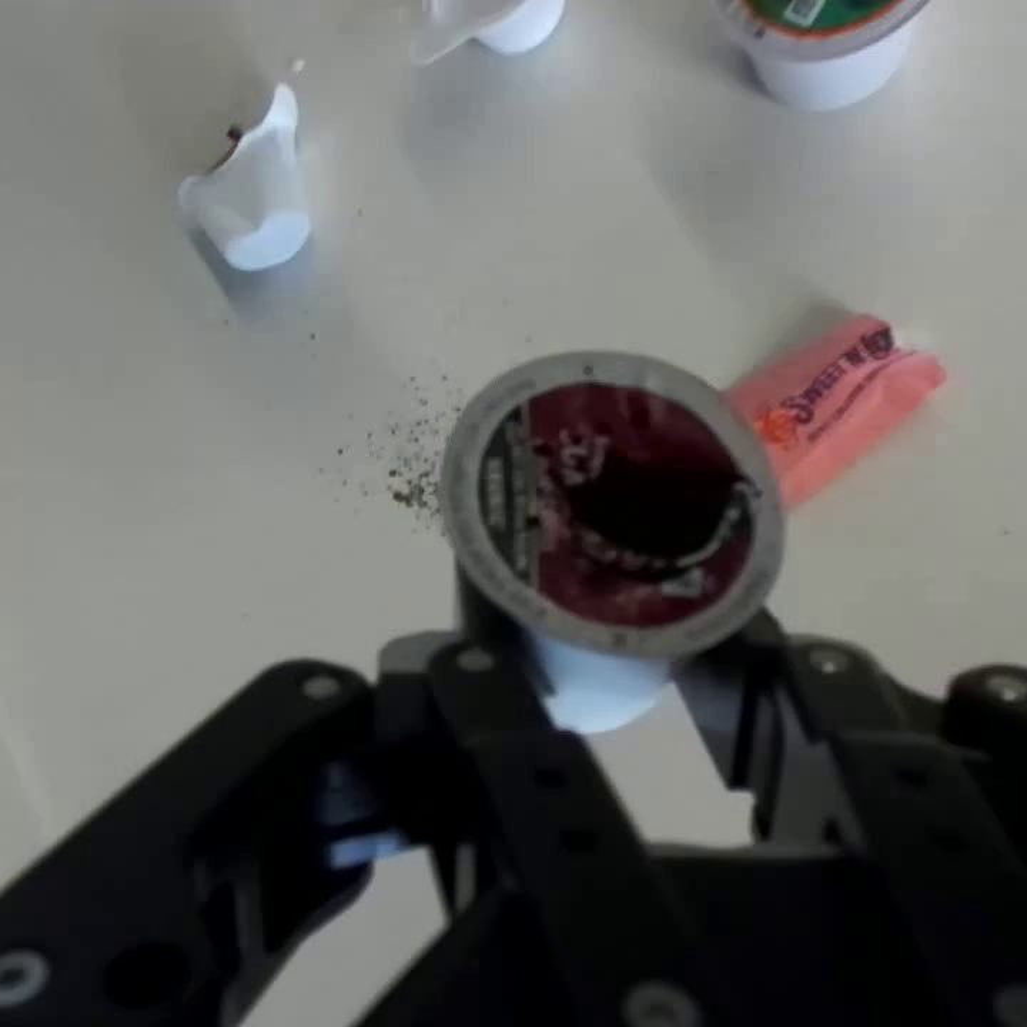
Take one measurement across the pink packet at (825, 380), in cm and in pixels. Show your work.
True size ≈ 3.0 cm
Endpoints: (799, 343), (872, 446)
Size in pixels = √((872 − 799)² + (446 − 343)²) = 126 px
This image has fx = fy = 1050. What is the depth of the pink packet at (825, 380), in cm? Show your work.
Depth = focal length × true size / size in pixels = 1050 × 3.0 / 126 = 25.0 cm
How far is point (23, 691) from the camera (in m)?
0.35
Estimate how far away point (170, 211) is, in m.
0.33
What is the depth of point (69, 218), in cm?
34.6
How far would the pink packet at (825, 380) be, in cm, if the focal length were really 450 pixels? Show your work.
Depth = focal length × true size / size in pixels = 450 × 3.0 / 126 = 10.7 cm
